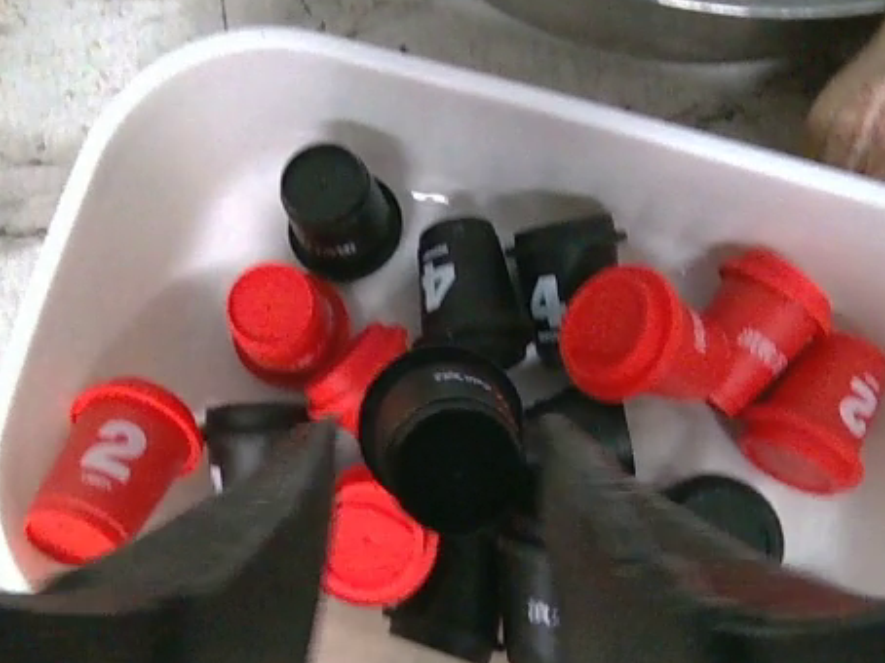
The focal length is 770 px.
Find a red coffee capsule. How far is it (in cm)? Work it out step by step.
Pixel: (135, 437)
Edges: (36, 547), (170, 392)
Apparent size = sqrt((170 - 36)**2 + (547 - 392)**2) = 205 px
Actual size ~ 4.8 cm
Depth = focal length * actual size / apparent size = 770 * 4.8 / 205 = 18.0 cm
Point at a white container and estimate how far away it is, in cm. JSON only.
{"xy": [168, 207], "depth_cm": 22.5}
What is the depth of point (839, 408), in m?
0.21
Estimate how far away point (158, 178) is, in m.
0.21
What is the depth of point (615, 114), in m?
0.19
